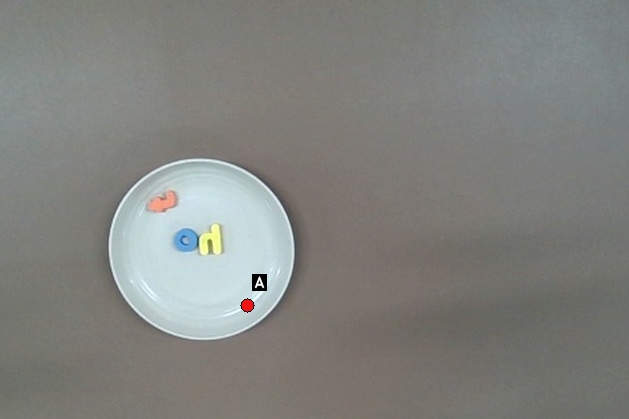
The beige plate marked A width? Approximately 200mm.
